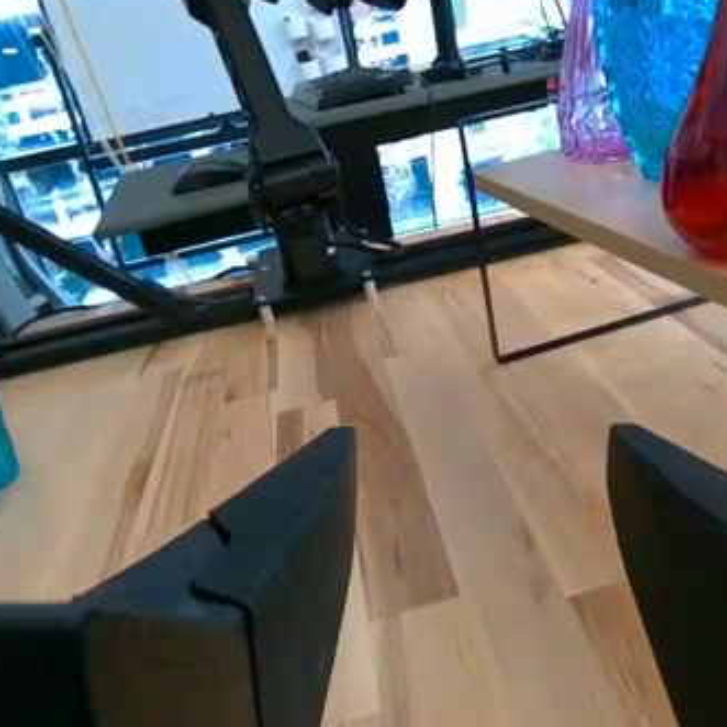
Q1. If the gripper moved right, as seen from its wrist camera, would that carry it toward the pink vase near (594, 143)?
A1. yes

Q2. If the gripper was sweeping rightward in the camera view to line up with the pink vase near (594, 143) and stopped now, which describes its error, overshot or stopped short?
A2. stopped short

